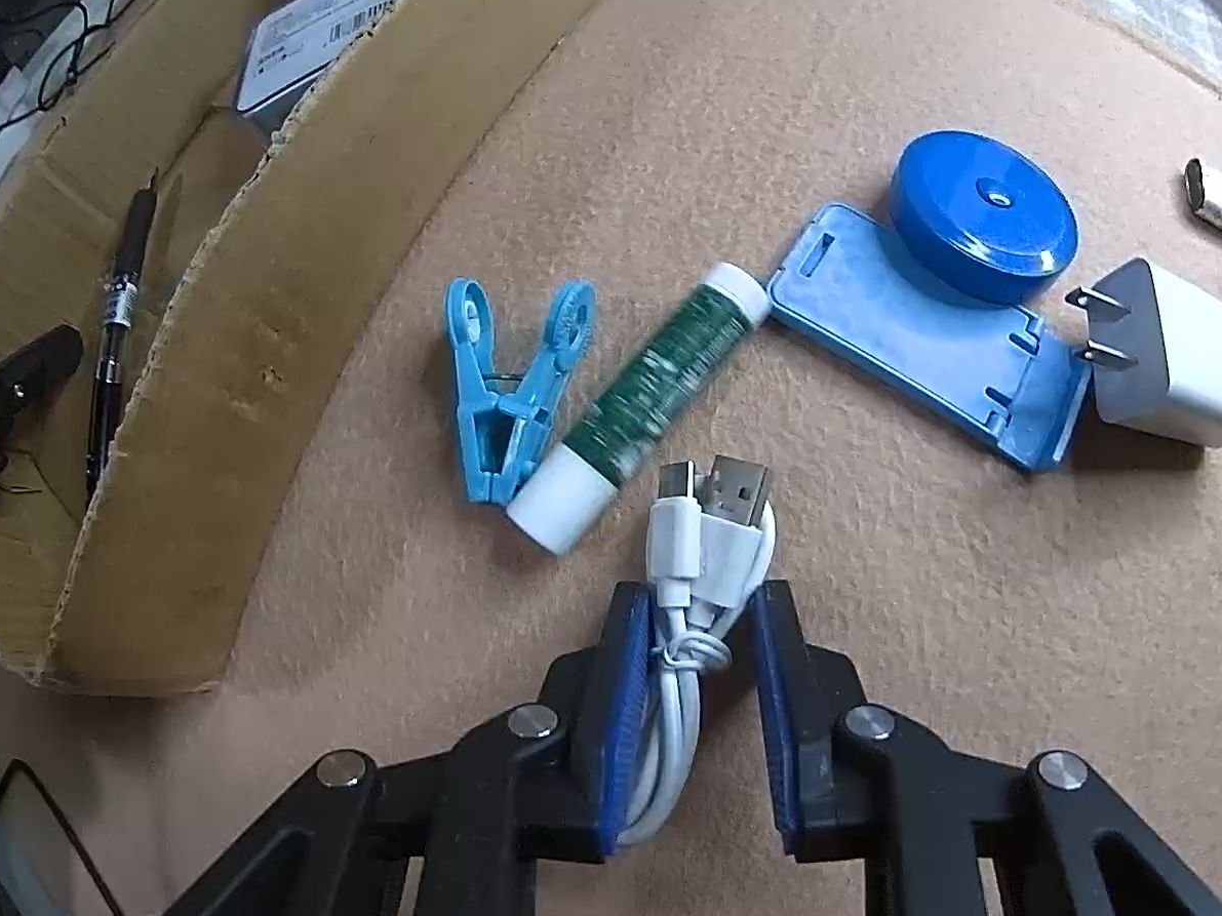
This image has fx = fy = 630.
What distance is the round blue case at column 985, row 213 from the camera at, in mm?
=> 130 millimetres.
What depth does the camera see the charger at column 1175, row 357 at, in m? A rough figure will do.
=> 0.10 metres.
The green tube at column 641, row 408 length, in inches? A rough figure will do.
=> 3 inches.
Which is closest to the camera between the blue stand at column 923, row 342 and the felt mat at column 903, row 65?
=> The blue stand.
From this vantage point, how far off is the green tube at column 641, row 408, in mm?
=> 127 millimetres.
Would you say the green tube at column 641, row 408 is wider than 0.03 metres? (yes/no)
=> No.
